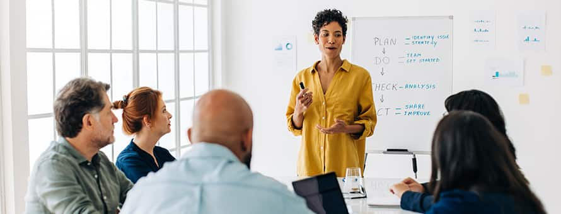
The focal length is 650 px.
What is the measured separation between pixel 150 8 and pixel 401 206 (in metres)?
2.70

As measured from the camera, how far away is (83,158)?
7.73ft

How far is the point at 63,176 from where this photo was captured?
2.24 metres

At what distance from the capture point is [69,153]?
2316mm

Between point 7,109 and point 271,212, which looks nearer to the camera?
point 271,212

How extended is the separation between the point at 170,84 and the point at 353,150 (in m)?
1.84

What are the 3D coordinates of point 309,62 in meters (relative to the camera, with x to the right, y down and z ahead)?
(0.24, -0.38, 5.52)

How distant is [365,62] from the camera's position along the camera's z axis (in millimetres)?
5188

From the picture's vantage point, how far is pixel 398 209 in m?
2.73

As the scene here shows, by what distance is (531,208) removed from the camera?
186 centimetres

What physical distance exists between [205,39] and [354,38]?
1297 mm

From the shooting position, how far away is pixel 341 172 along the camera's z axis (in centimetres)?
379

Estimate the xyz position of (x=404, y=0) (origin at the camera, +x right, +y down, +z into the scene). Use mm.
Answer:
(1012, -863, 5281)

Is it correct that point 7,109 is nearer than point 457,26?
Yes

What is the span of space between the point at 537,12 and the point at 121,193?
3.75 meters

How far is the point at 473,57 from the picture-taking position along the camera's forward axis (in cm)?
517

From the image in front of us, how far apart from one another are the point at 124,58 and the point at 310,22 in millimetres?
1770

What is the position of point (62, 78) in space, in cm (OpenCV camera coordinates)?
(-123, -16, 367)

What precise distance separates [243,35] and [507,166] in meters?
4.04

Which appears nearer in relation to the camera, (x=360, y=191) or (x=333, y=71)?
(x=360, y=191)

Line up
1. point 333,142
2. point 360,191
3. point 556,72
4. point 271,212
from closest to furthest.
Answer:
1. point 271,212
2. point 360,191
3. point 333,142
4. point 556,72

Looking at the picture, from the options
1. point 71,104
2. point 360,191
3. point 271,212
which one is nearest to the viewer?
point 271,212

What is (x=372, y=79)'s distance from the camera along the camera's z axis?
5.16 m
